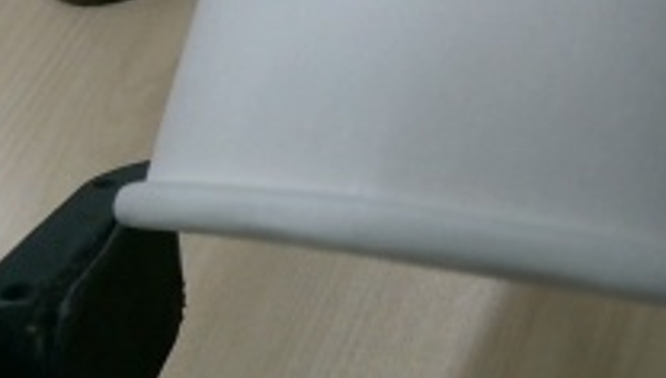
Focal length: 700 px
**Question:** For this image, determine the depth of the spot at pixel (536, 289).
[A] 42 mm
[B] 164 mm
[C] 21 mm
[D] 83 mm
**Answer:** B

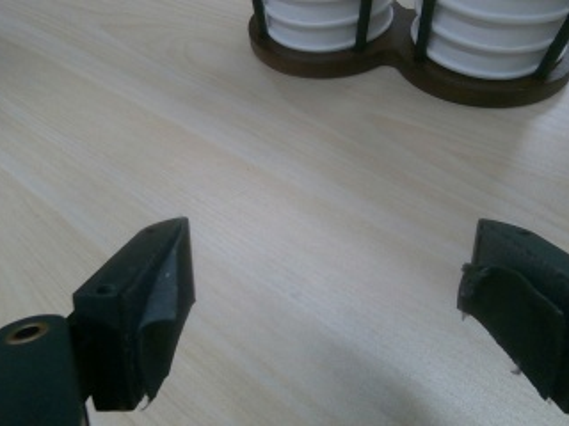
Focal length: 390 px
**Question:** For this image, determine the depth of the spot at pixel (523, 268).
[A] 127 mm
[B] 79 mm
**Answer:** B

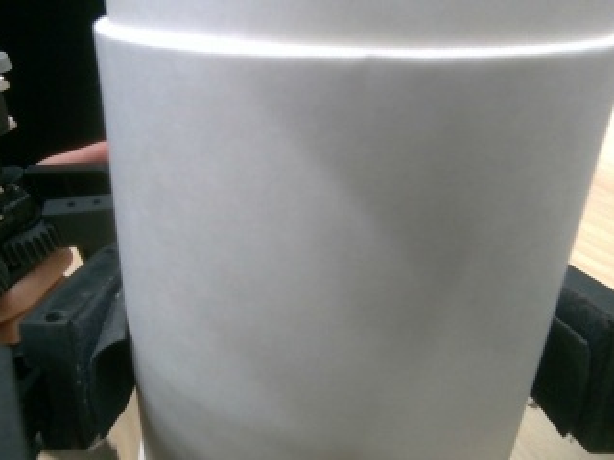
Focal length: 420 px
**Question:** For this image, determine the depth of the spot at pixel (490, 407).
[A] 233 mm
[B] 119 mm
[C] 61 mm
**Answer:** C

